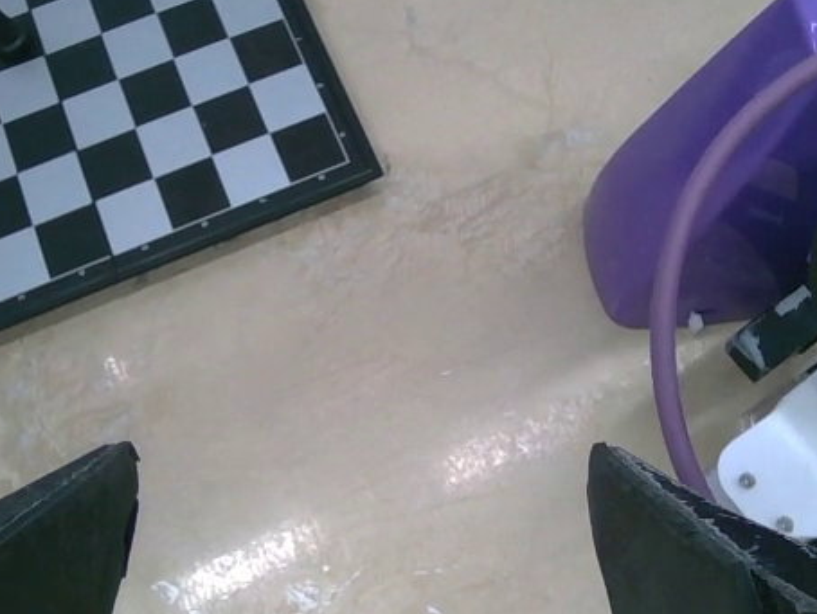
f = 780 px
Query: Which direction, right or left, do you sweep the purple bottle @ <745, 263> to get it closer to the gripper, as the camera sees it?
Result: Left
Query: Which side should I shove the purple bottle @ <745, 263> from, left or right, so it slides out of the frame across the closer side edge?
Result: Left
